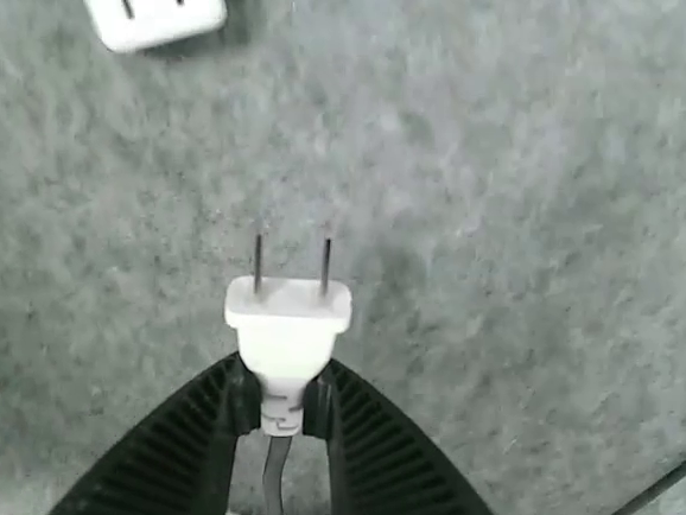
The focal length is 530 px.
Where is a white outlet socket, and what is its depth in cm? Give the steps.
Position in the image: (157, 18)
Edges: (94, 26), (221, 26)
Size in the image = 221 − 94 = 127 px
Actual size ≈ 3.0 cm
Depth = focal length × actual size / size in the image = 530 × 3.0 / 127 = 12.5 cm
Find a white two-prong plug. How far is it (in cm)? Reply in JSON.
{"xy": [285, 318], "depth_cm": 11.1}
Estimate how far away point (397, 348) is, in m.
0.191
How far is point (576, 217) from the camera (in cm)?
17.4
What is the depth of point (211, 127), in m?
0.155
